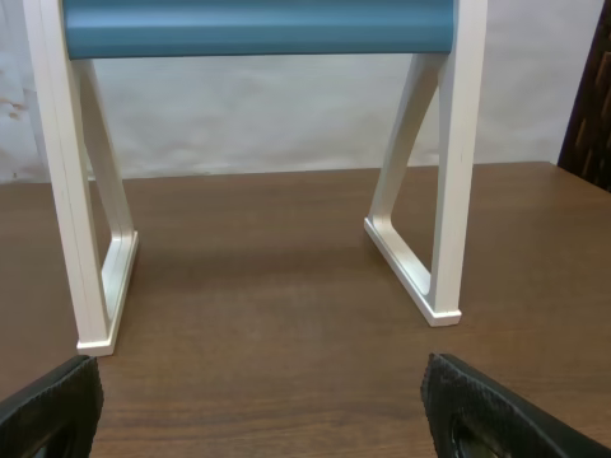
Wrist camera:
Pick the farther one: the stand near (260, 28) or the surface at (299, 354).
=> The surface at (299, 354), by depth.
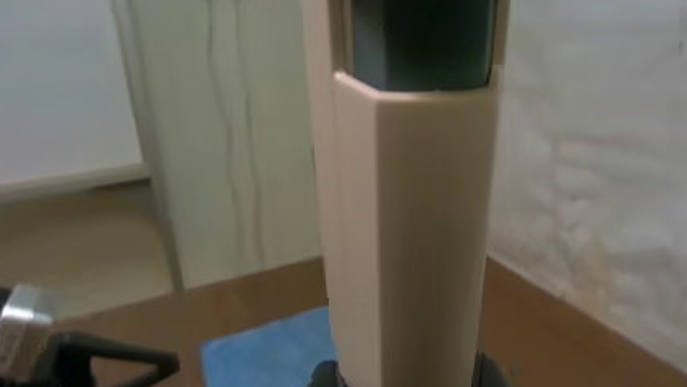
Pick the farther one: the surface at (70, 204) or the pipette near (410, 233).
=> The surface at (70, 204), by depth.
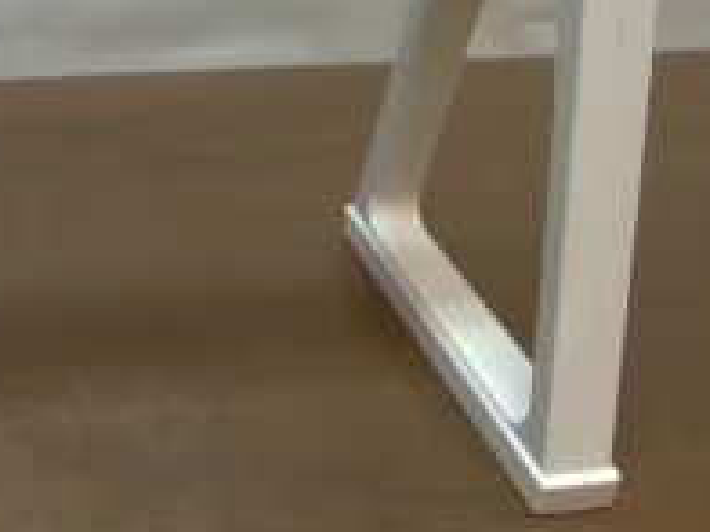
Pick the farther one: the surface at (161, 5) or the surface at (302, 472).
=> The surface at (161, 5), by depth.
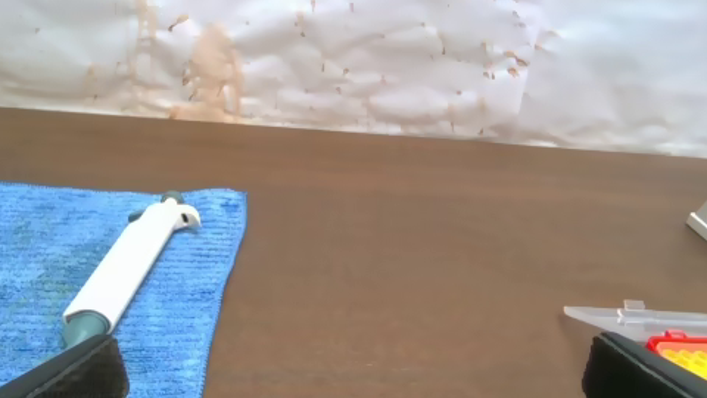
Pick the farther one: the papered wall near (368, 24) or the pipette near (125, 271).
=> The papered wall, by depth.
